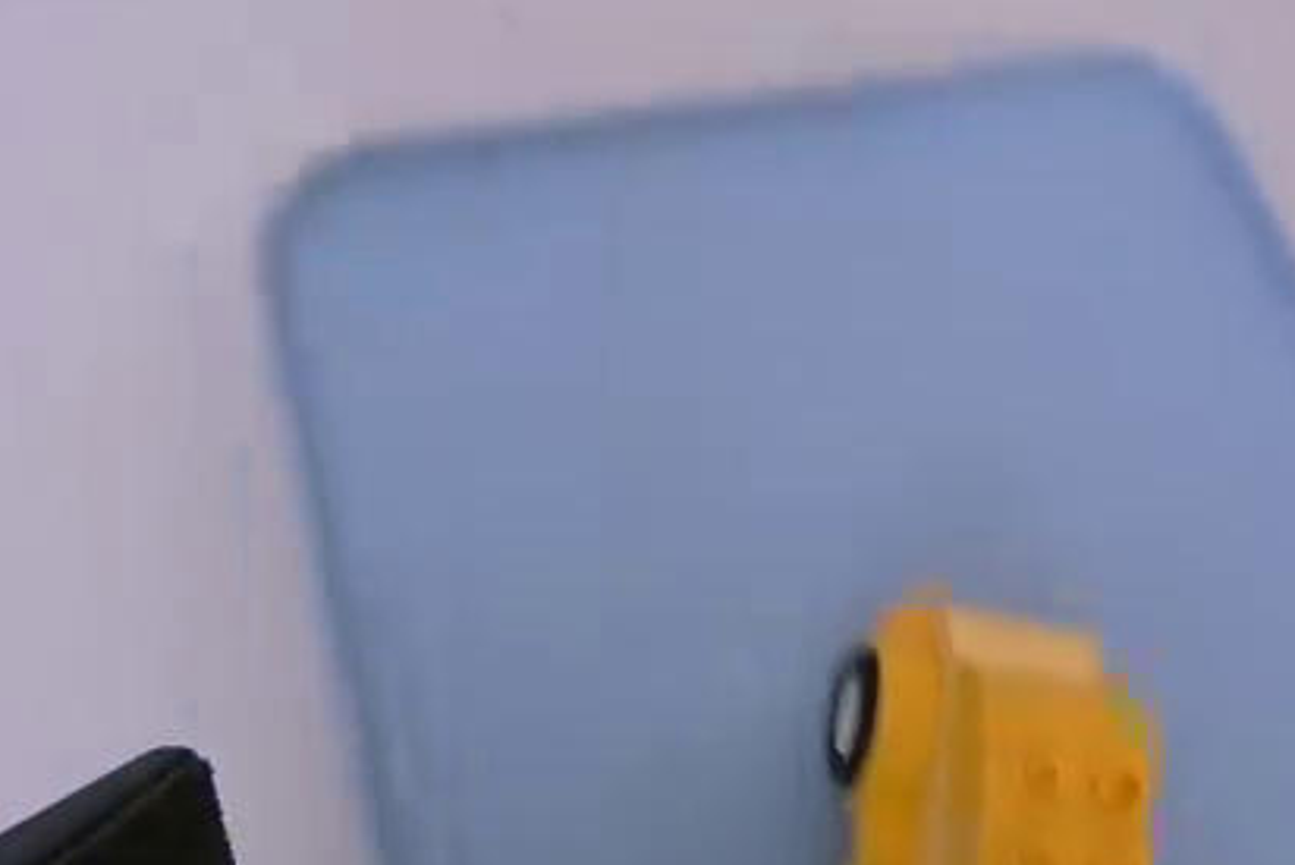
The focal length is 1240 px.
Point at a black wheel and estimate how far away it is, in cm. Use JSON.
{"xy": [853, 693], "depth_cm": 25.4}
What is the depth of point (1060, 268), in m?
0.343
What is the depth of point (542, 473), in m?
0.279
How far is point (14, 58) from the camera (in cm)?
29.5
